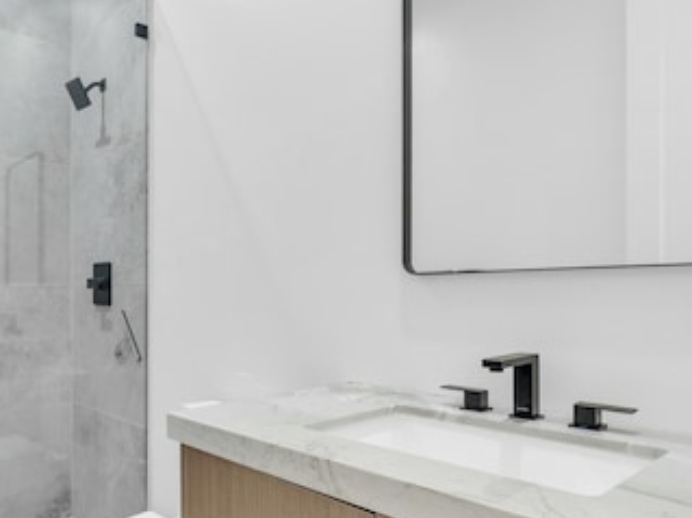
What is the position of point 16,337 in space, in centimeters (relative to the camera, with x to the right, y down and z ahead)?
(-134, 31, 219)

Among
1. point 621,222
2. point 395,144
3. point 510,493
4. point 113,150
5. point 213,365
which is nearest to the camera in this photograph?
point 510,493

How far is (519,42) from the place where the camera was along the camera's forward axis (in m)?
1.27

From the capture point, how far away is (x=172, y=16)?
79.7 inches

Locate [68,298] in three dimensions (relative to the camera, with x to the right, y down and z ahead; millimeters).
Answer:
(-1145, 160, 2281)

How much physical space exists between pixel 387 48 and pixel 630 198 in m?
0.62

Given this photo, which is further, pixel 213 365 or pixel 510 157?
pixel 213 365

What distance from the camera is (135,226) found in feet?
6.90

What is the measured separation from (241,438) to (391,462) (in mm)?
252

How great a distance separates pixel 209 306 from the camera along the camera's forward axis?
184cm

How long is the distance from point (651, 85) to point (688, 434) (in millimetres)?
567

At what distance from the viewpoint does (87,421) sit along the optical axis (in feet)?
7.33

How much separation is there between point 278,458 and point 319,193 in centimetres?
82

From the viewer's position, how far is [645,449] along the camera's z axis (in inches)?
38.4

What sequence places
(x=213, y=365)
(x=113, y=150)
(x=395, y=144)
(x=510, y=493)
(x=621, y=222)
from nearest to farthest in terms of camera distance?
(x=510, y=493), (x=621, y=222), (x=395, y=144), (x=213, y=365), (x=113, y=150)

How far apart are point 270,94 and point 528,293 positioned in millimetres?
886

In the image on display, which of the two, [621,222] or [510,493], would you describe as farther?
[621,222]

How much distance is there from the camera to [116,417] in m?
2.14

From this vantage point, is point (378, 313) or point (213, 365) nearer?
point (378, 313)

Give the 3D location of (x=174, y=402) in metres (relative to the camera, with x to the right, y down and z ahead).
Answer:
(-0.59, 0.49, 1.95)

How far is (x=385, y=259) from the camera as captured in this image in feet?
4.65

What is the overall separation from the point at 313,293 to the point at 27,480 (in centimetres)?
156

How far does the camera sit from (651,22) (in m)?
1.13
